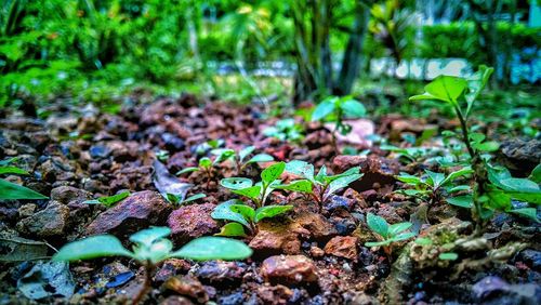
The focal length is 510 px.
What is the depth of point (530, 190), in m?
0.221
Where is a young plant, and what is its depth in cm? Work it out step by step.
Location: (318, 181)
Opposite edges: (274, 186), (359, 177)
Span in the image = sqrt((359 - 274)^2 + (186 - 177)^2) = 85 px
Physical span: about 4.4 cm
Distance from the camera = focal length * physical span / span in the image = 510 * 4.4 / 85 = 26.4 cm
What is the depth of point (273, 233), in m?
0.237
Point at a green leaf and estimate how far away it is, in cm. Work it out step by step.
Location: (213, 249)
Opposite edges: (170, 254), (250, 249)
Span in the image = sqrt((250 - 170)^2 + (254 - 249)^2) = 80 px
Physical span: about 3.1 cm
Distance from the camera = focal length * physical span / span in the image = 510 * 3.1 / 80 = 19.8 cm
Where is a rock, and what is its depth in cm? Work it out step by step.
Location: (132, 214)
Opposite edges: (86, 231), (167, 202)
Span in the image = sqrt((167 - 86)^2 + (231 - 202)^2) = 86 px
Physical span: about 4.3 cm
Distance from the camera = focal length * physical span / span in the image = 510 * 4.3 / 86 = 25.5 cm
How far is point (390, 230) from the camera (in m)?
0.222
